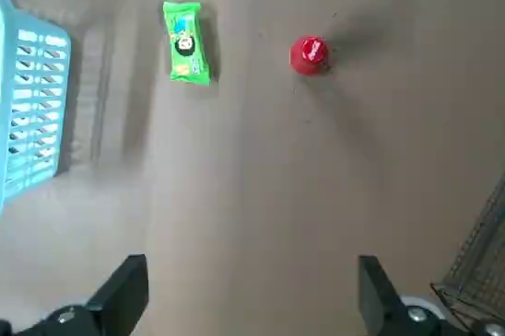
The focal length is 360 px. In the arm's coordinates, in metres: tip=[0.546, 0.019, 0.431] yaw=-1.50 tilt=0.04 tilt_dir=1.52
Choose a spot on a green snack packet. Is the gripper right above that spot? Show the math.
Green snack packet: pixel (191, 67)
Going straight down, the gripper lands at: (281, 138)
Offset right in the image: about -0.134 m
Offset up in the image: about 0.113 m
Image right, in the arm's axes = (cos(yaw), sin(yaw)) = (cos(-1.50), sin(-1.50)) = (0.071, -0.997)
Image up, in the arm's axes = (-sin(yaw), cos(yaw)) = (0.997, 0.071)
Move = offset right * image right + offset up * image up = -0.134 * (0.071, -0.997) + 0.113 * (0.997, 0.071) = (0.103, 0.142) m
Goal = tip + move = (0.546, 0.019) + (0.103, 0.142) = (0.649, 0.161) m
Distance to move = sqrt(0.103^2 + 0.142^2) = 0.175 m
Lined up (within 0.02 m)? 0.175 >= 0.02, so no
